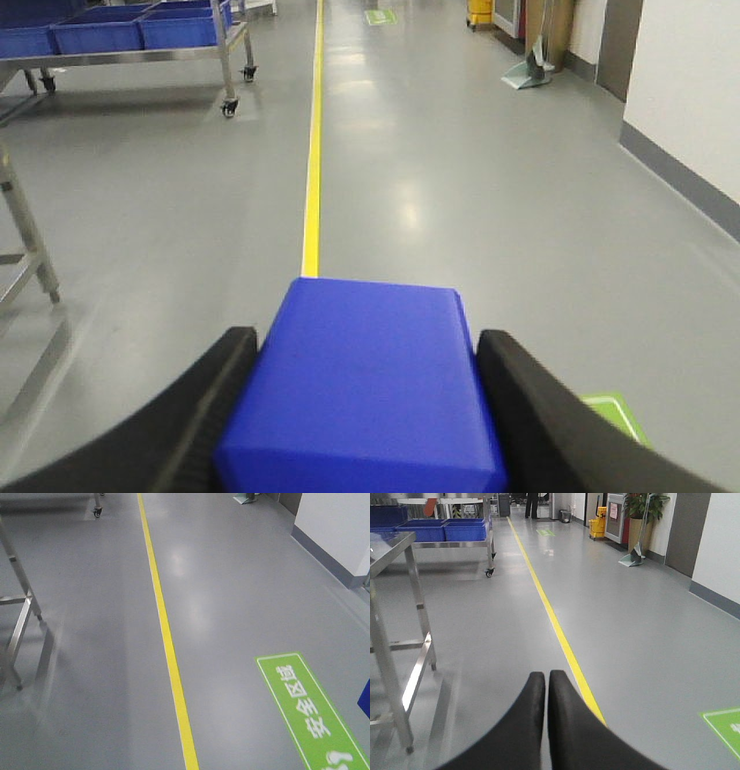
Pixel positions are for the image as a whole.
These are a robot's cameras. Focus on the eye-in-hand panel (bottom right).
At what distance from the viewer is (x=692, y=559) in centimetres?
316.9

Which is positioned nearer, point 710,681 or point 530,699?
point 530,699

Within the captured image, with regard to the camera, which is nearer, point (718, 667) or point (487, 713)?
point (487, 713)

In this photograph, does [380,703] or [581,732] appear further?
[380,703]

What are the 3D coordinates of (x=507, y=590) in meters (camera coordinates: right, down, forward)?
(-0.406, -0.273, 2.817)

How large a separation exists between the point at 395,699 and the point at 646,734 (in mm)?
1001

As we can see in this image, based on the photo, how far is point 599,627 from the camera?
2.131 m

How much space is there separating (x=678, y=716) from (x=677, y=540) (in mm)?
2610

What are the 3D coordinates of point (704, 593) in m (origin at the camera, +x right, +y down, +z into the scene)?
(1.427, -0.231, 2.628)

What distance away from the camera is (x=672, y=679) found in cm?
160.2

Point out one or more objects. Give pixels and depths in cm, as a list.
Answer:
- steel table (393, 557): 104.8 cm

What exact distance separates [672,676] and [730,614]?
1147 mm

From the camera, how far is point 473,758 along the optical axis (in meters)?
0.061

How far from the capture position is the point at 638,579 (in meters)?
3.165

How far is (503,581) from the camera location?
310.6 centimetres

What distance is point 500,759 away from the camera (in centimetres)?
6.0

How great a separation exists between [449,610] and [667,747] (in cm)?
186.6

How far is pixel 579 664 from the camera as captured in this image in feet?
5.503
